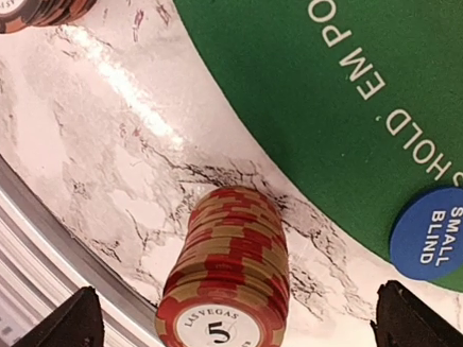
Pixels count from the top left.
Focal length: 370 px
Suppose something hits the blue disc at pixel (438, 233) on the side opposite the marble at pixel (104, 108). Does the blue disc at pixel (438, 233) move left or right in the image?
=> Left.
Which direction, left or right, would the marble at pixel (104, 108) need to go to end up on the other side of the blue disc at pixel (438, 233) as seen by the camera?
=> Right.
